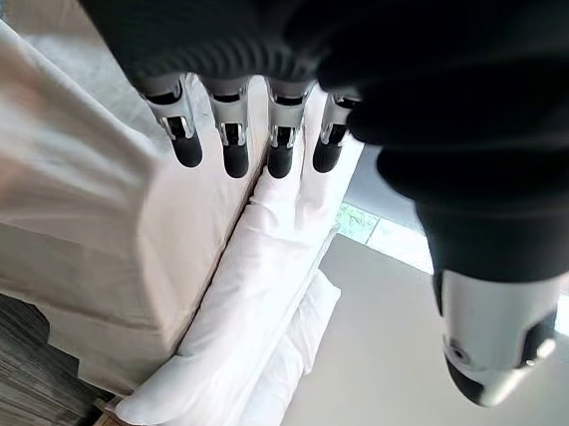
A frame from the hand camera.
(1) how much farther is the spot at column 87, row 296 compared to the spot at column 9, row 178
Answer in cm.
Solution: Approximately 10.3 centimetres
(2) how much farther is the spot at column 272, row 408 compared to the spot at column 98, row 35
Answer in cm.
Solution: Approximately 65.4 centimetres
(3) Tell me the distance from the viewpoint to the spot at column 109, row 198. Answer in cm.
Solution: Approximately 34.9 centimetres
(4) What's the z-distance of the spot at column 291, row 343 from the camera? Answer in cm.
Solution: Approximately 128.0 centimetres
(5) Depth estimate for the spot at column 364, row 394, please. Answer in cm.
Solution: Approximately 120.7 centimetres
